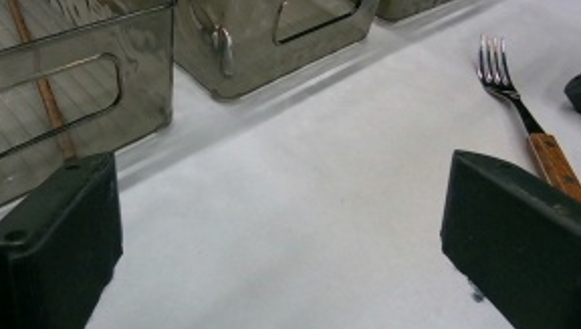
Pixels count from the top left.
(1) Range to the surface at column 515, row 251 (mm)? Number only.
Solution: 82
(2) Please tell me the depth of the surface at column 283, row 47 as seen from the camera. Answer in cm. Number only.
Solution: 26.8
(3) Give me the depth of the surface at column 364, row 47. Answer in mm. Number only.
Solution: 339
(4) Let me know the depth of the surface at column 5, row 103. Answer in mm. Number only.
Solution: 227
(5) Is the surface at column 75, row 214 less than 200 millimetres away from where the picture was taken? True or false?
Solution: true
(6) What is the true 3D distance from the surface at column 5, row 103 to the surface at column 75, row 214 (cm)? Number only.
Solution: 20.1
